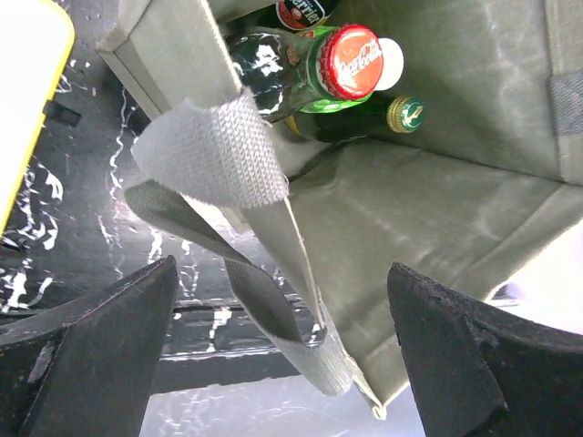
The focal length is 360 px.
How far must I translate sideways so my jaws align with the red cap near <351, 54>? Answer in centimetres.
Right: 2.6 cm
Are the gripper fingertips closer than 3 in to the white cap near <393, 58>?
No
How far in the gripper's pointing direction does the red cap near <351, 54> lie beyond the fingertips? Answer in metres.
0.052 m
